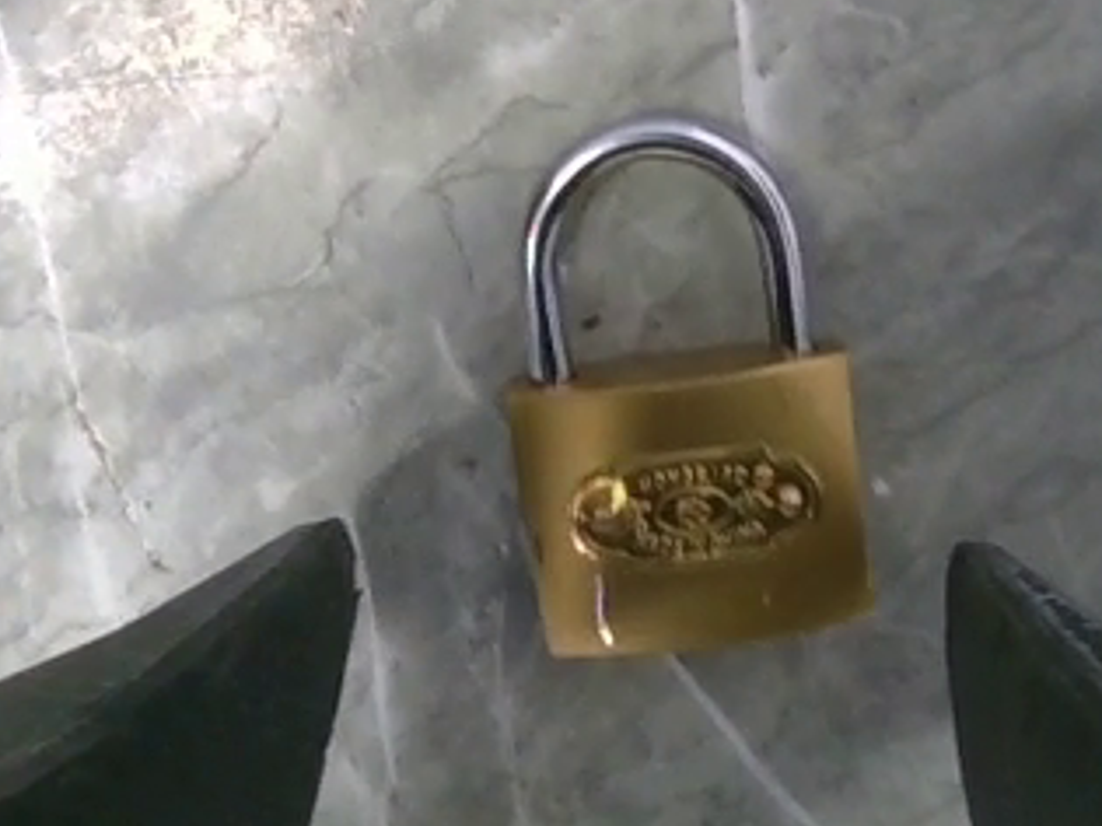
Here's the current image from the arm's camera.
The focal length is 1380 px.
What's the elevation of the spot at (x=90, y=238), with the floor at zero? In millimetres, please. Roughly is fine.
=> 0 mm
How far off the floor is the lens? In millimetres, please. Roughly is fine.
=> 150 mm
